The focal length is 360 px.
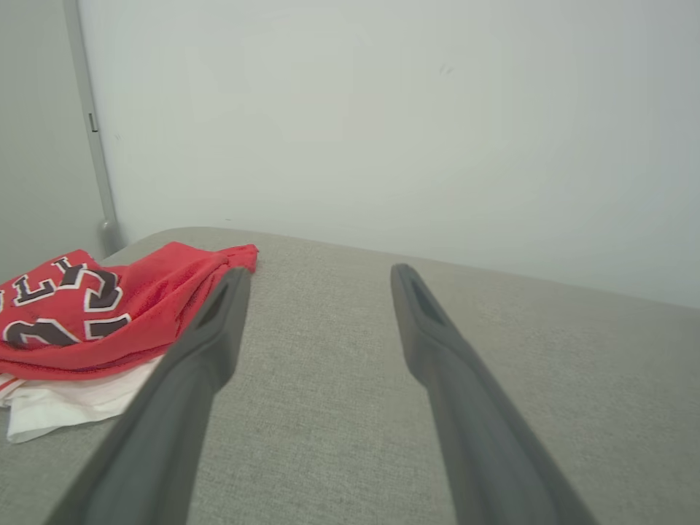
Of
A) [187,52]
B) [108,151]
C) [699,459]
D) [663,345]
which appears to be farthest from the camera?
[108,151]

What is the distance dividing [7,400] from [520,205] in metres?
0.696

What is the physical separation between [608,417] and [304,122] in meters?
0.582

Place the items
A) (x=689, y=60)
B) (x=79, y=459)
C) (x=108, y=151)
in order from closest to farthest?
1. (x=79, y=459)
2. (x=689, y=60)
3. (x=108, y=151)

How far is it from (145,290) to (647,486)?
1.257 feet

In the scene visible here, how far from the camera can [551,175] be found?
1.975 ft

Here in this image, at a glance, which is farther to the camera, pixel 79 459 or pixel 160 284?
pixel 160 284

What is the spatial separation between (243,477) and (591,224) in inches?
26.28

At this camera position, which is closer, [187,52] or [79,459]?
[79,459]

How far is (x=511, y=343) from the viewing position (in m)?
0.341

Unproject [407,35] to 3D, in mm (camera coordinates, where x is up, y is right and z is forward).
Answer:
(356, 91, 544)

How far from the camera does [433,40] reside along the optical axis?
542mm

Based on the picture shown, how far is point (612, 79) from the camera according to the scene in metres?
0.529

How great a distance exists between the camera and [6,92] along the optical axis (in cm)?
51.5

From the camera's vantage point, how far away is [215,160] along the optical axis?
2.259ft

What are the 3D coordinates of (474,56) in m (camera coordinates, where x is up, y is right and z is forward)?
(0.320, 0.193, 0.544)

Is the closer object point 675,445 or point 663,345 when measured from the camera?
point 675,445

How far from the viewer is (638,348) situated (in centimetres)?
35.9

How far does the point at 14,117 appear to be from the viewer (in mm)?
537

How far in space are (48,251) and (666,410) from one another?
3.032 ft

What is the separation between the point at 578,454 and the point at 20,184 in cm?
84.0

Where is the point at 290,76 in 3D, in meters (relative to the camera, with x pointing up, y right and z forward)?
(0.320, -0.103, 0.598)

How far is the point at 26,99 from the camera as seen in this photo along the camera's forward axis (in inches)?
21.63
